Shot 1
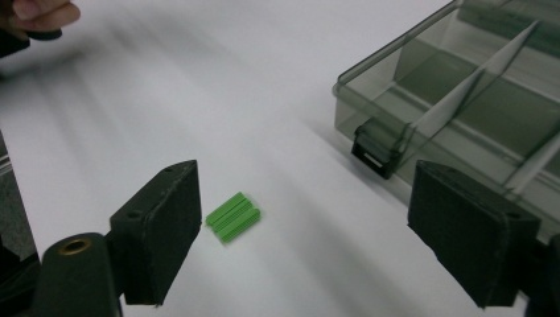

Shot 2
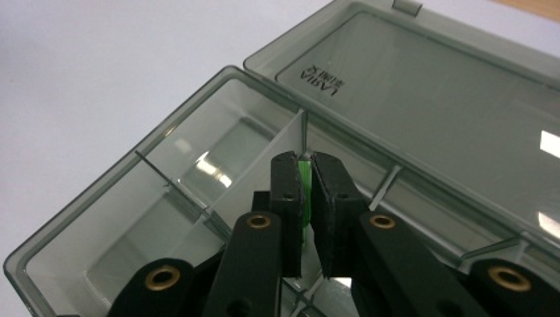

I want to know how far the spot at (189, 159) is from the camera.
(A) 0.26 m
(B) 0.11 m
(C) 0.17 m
C

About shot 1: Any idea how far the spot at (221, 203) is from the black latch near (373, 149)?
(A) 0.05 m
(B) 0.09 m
B

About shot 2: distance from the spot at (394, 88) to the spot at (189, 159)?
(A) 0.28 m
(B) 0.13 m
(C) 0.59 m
B

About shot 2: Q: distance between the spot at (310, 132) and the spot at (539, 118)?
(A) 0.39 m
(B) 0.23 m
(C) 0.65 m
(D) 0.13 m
D

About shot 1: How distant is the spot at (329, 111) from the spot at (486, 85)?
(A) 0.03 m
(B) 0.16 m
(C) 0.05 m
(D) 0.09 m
D

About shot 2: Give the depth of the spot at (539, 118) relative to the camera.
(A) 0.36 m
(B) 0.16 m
B

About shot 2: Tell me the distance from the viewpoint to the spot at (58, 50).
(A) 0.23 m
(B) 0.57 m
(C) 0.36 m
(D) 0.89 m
A

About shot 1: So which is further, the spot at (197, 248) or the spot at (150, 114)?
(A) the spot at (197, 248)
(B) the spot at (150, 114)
B

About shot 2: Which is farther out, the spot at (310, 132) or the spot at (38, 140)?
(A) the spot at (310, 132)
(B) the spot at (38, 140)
B

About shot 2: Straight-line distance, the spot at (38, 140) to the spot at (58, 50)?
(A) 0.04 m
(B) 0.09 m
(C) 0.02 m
B

